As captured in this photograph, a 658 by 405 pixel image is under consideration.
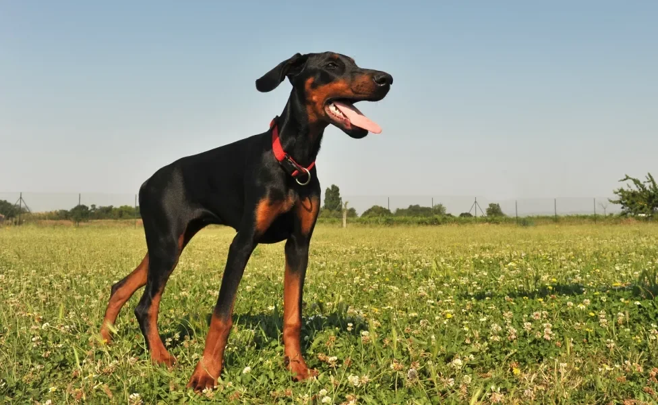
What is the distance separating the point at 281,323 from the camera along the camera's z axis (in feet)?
16.9

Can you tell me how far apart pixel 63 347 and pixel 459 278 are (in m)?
5.73

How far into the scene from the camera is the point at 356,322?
5.27 m

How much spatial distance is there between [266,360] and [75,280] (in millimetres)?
5580

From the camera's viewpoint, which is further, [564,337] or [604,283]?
[604,283]

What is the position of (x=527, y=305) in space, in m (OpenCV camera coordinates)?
(2.24, 1.16, 5.57)

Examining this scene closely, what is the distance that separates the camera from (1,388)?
367cm

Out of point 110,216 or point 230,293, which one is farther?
point 110,216

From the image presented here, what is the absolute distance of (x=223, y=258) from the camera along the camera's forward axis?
39.9 feet

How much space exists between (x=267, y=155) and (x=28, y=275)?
728cm

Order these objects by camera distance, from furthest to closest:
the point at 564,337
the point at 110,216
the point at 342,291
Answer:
1. the point at 110,216
2. the point at 342,291
3. the point at 564,337

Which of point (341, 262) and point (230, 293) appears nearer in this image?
point (230, 293)

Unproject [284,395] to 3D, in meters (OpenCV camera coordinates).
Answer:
(-0.31, 1.36, 3.48)

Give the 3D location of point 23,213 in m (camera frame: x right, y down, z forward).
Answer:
(-24.68, 0.90, 39.84)

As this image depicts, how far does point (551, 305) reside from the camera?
5.50 metres

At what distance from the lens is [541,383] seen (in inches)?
144

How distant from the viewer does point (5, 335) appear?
488 cm

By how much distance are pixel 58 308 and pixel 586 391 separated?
566 centimetres

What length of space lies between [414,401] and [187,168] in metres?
2.87

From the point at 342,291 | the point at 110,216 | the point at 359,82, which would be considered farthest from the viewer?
the point at 110,216

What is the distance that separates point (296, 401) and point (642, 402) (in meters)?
2.28

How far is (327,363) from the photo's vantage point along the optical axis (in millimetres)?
4137

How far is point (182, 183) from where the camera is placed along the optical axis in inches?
181
